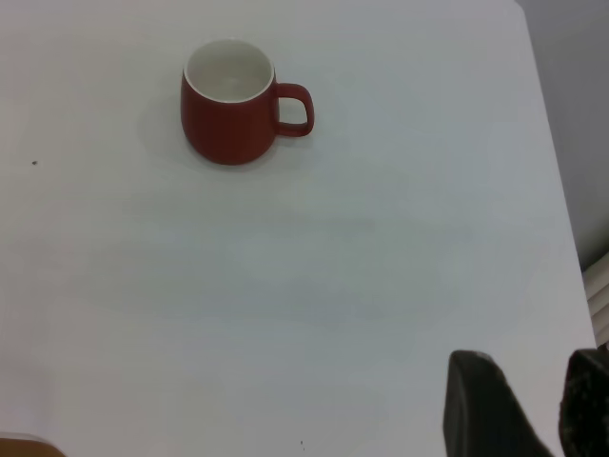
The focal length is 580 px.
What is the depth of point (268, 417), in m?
0.45
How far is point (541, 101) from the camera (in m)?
0.64
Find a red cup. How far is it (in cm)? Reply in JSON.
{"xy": [229, 119], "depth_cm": 50.1}
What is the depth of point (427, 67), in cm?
65.3
